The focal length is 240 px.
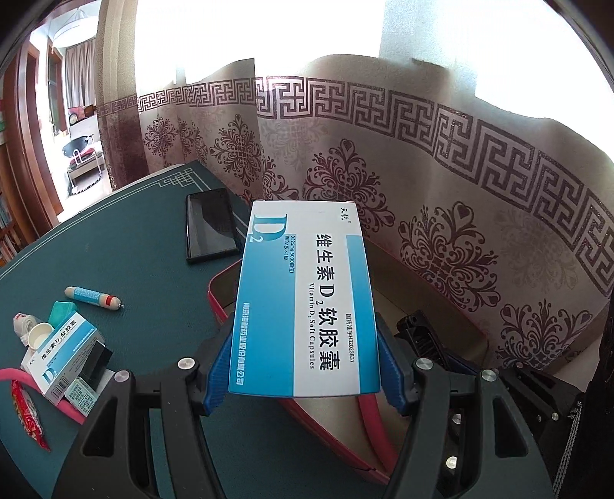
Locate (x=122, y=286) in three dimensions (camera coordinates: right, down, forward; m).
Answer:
(-0.243, 0.041, 0.247)

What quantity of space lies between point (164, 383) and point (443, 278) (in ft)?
0.792

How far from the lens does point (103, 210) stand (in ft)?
1.141

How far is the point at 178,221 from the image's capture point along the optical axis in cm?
34.6

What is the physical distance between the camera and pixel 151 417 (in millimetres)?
150

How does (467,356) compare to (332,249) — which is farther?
(467,356)

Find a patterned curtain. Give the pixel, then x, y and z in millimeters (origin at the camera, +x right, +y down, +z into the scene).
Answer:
(422, 184), at (114, -69, 198)

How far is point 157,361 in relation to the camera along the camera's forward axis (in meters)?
0.193

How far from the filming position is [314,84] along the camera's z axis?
21.7 cm

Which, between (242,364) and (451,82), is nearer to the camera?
(242,364)

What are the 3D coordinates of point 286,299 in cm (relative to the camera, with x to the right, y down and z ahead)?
(-0.8, 2.0, 10.7)

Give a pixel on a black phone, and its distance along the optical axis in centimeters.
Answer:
(209, 227), 33.0 centimeters

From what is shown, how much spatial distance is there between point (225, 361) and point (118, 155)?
92.4 cm

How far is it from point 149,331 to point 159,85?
650mm

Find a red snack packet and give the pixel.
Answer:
(27, 416)

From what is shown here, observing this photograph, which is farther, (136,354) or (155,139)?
(155,139)

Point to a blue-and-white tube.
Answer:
(92, 298)

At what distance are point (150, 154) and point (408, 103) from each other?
0.692m

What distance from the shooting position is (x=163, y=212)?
35.9 centimetres

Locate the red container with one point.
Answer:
(220, 303)

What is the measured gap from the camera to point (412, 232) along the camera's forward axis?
0.232 meters

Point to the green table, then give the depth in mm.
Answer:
(146, 238), 311 mm

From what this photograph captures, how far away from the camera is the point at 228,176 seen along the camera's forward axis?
453 mm
